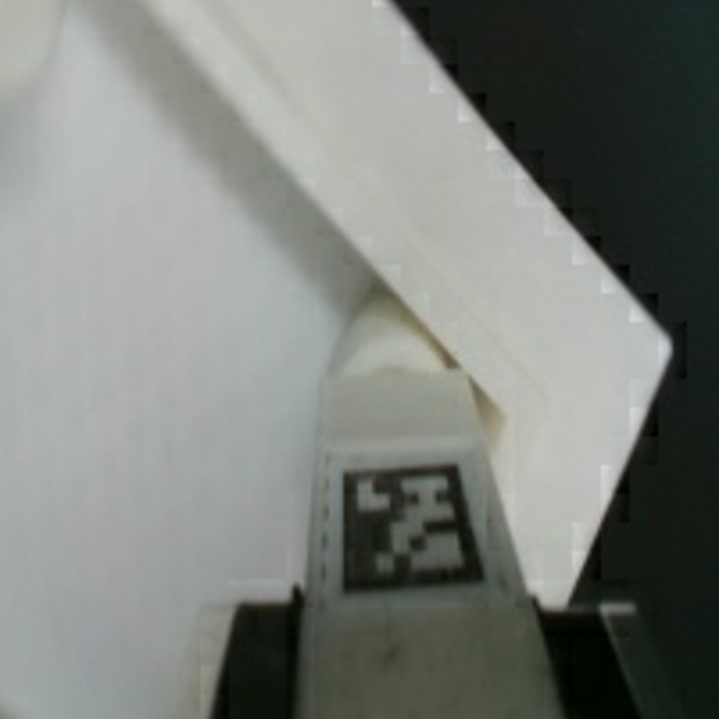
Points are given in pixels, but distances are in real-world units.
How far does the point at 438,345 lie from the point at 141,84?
0.267ft

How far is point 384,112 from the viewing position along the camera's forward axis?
11.5 centimetres

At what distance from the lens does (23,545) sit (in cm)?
16.1

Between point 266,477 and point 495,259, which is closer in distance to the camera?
point 495,259

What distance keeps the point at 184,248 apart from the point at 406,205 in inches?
2.43

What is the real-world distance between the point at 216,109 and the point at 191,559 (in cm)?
7.0

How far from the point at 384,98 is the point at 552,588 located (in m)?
0.07

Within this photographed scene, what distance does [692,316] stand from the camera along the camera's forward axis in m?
0.15

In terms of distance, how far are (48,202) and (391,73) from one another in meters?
0.09

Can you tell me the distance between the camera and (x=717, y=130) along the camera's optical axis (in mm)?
142

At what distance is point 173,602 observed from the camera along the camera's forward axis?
162 mm

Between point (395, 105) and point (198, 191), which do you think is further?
point (198, 191)

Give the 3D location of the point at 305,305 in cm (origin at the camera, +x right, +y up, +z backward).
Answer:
(-1.4, 0.8, -14.8)

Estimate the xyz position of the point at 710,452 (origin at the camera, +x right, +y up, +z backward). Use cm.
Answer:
(9.7, -1.5, -15.5)

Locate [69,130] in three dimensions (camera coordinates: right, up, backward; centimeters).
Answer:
(-7.2, 3.2, -14.3)

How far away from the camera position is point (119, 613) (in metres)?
0.16

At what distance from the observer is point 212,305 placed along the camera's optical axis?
148 millimetres

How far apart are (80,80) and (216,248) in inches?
1.54

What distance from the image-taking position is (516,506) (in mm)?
129

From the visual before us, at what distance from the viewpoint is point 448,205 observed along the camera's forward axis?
118 millimetres

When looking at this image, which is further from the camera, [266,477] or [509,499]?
[266,477]
